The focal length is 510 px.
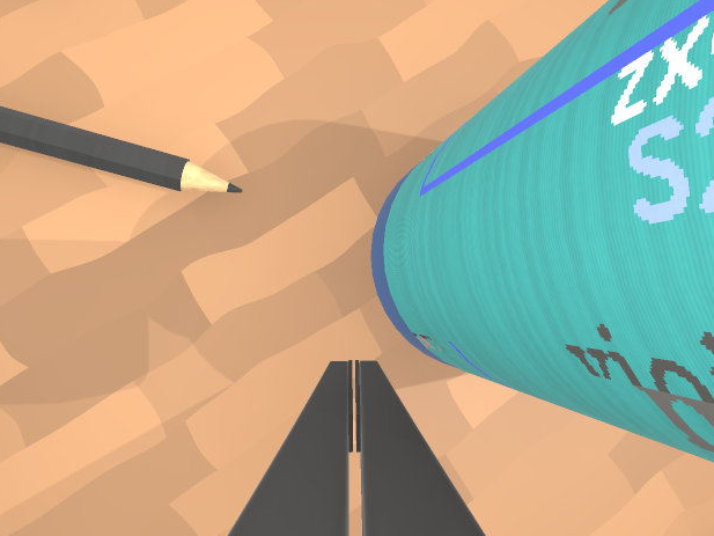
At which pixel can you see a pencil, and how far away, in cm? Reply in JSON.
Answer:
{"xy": [97, 151], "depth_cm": 12.0}

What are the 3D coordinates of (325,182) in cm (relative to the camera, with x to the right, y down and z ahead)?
(-0.8, -2.3, 13.7)

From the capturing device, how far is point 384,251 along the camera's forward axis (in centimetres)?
12.2

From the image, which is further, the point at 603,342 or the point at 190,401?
the point at 190,401

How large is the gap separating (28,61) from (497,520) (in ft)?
0.556

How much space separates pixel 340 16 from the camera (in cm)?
14.1

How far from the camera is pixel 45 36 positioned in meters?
0.126

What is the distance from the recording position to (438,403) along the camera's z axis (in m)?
0.139

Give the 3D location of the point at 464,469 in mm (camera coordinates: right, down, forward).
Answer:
(29, 55, 140)

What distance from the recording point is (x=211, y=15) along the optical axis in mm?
134

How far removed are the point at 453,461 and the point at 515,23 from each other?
4.96 inches

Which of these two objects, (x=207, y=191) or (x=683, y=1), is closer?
(x=683, y=1)

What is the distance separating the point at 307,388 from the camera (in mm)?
133

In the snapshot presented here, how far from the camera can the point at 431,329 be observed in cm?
10.6

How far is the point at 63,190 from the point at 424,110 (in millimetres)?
96

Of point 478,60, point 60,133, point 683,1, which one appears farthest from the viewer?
point 478,60

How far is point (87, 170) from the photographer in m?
0.126
